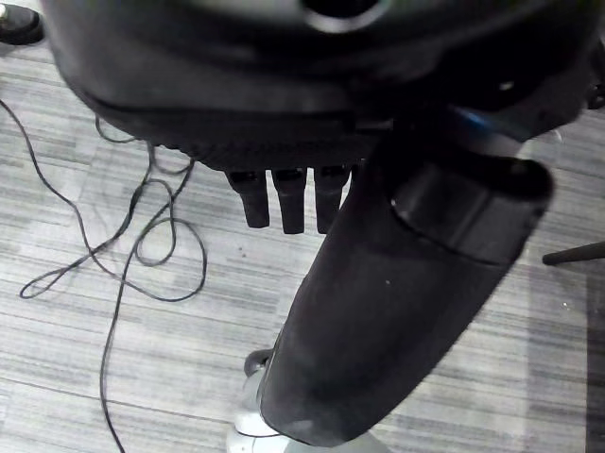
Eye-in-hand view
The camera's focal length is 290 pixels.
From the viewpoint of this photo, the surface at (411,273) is 6 cm away.
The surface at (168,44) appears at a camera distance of 4 cm.
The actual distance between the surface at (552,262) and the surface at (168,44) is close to 86 cm.
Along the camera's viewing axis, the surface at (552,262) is 67 cm out.
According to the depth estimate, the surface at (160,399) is 56 cm from the camera.
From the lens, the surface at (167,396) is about 56 cm away.
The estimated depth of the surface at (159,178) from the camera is 63 cm.
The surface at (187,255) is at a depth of 61 cm.
